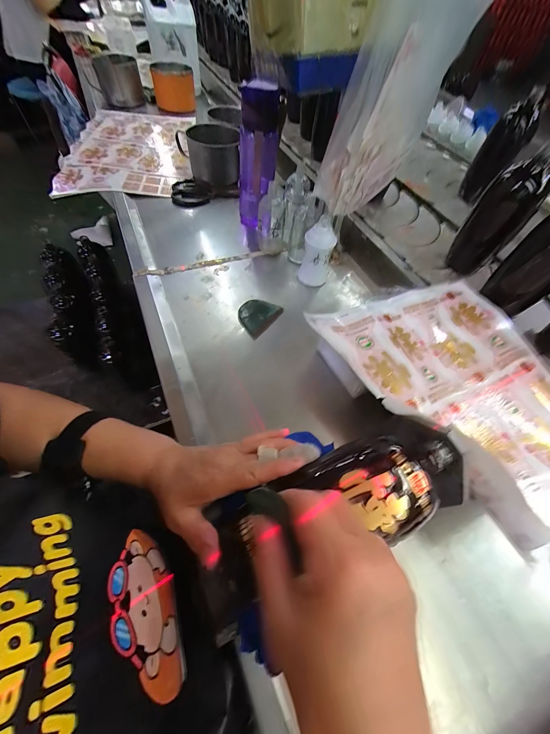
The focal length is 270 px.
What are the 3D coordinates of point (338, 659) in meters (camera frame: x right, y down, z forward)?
(0.024, 0.113, 0.104)

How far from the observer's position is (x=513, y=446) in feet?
1.076

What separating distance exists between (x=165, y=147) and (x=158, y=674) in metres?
0.927

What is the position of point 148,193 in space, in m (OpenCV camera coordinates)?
(-0.284, -0.389, 0.601)

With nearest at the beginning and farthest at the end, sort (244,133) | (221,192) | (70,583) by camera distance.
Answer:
1. (70,583)
2. (244,133)
3. (221,192)

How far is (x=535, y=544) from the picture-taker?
0.214 meters

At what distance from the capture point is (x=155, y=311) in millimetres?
445

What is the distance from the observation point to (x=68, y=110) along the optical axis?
2.663 feet

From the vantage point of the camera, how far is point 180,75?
2.588ft

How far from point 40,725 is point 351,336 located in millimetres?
398

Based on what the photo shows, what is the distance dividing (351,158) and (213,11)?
1.142 m

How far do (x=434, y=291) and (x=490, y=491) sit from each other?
33.3 centimetres

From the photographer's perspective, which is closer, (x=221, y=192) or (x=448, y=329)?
(x=448, y=329)

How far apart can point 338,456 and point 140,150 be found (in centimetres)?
83.8

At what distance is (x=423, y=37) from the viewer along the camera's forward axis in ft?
0.980

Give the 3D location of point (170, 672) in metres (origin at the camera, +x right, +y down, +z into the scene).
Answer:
(-0.080, 0.234, 0.206)

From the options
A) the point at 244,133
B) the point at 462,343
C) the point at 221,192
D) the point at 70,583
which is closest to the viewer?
the point at 70,583

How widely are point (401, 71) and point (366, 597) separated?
1.648 feet

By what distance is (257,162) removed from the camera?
1.639 ft

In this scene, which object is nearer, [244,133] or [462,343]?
[462,343]

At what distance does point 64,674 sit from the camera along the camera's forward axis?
0.149 metres

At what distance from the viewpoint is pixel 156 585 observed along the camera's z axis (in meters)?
0.243

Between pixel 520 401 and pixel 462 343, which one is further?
pixel 462 343
